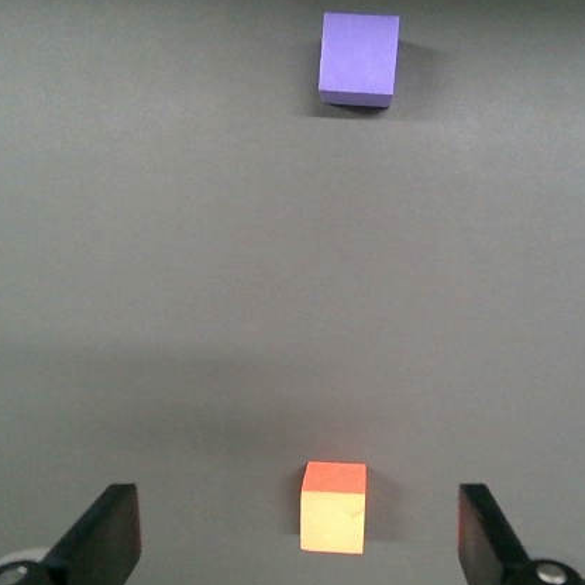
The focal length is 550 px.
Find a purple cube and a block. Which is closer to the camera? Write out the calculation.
Purple cube: pixel (358, 47), depth ≈ 44.2 cm
Block: pixel (334, 488), depth ≈ 51.6 cm
Compare the depths: 44.2 < 51.6
Closer to the camera: purple cube
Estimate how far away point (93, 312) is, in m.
0.552
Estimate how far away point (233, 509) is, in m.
0.581
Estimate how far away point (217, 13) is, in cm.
49.3
